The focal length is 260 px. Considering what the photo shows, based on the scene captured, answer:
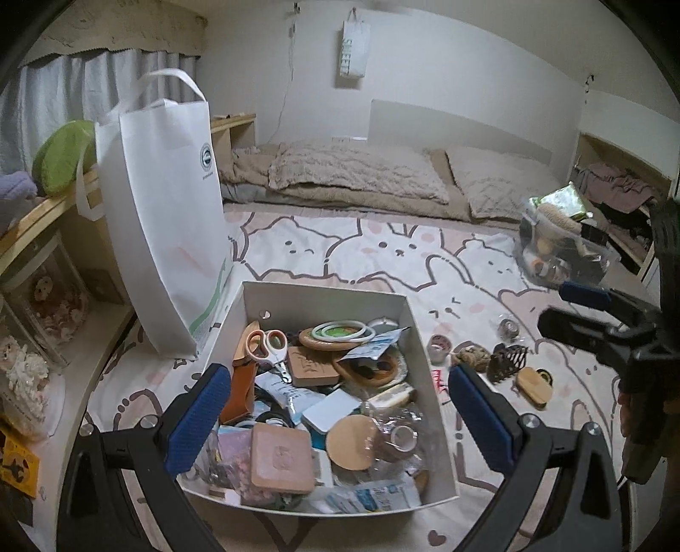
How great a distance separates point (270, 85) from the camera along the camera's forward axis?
94.1cm

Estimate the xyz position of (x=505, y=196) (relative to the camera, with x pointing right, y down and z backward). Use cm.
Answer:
(70.3, -39.9, -88.1)

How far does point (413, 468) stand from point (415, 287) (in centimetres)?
44.1

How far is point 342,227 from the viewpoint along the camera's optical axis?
77.3cm

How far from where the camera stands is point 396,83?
3.053 ft

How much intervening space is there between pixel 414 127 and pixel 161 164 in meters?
1.21

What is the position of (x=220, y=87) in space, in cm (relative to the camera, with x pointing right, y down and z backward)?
(-58.3, -102.5, -91.0)

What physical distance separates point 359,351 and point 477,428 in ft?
0.88

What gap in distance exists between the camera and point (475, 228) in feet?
2.86

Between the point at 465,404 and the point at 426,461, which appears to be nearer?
the point at 465,404

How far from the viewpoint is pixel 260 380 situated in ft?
1.09

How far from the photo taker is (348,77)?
0.92 metres

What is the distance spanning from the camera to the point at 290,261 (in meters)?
0.63

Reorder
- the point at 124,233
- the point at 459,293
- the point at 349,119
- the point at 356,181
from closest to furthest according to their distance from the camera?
1. the point at 124,233
2. the point at 459,293
3. the point at 356,181
4. the point at 349,119

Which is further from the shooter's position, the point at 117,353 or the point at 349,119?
the point at 349,119

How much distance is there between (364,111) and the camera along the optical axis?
40.87 inches

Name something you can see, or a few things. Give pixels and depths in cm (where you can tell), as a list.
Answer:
- jute ball [471, 356]
- wooden brush [533, 384]: 35.6 cm
- tall white tote bag [165, 221]: 27.7 cm
- tape roll [437, 346]: 43.3 cm
- white box [318, 299]: 41.2 cm

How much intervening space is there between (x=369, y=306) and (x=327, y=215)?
1.754 feet
